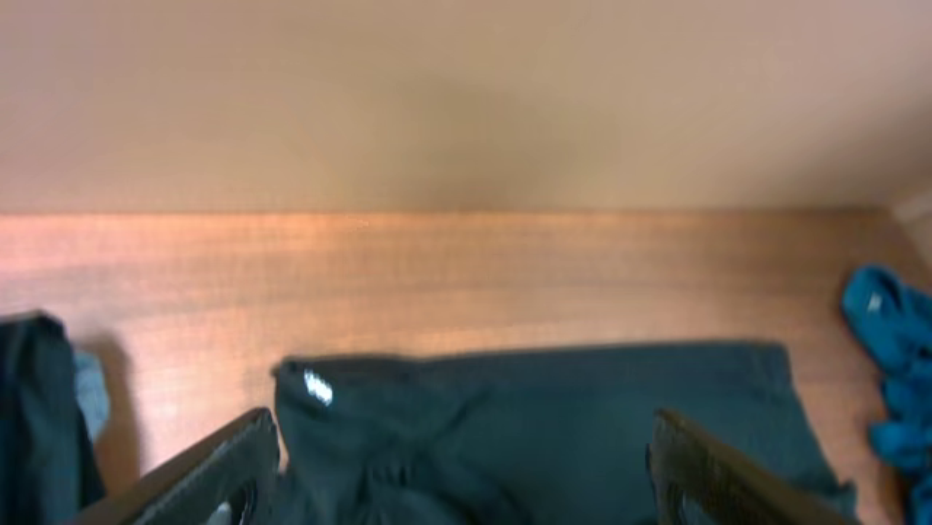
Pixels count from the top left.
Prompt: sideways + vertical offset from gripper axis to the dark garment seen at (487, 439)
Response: 18mm right, 254mm down

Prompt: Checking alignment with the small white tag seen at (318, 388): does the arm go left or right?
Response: Left

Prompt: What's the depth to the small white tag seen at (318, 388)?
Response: ~383mm

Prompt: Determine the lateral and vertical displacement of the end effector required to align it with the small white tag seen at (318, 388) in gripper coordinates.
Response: 121mm left, 188mm down

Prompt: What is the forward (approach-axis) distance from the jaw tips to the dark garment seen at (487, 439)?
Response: ~238mm

